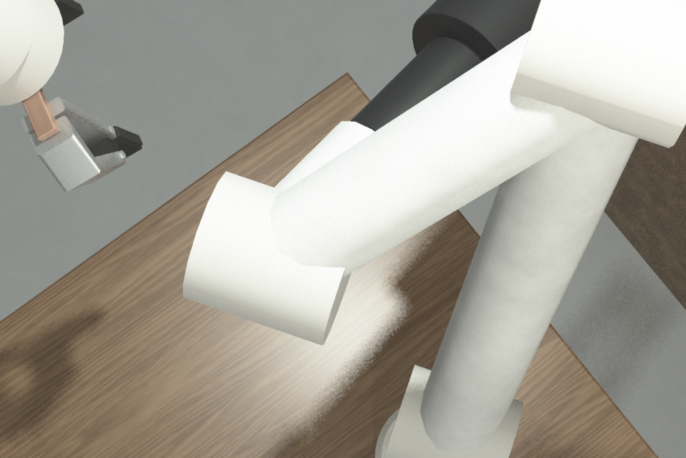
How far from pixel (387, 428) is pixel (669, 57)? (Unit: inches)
19.7 inches
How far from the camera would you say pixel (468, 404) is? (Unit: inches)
32.3 inches
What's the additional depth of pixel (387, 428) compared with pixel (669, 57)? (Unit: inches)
17.8 inches
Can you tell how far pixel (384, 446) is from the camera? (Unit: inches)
40.3 inches
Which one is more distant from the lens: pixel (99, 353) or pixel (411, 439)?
pixel (99, 353)
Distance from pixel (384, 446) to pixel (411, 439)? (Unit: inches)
6.0 inches
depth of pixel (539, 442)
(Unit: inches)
41.7 inches
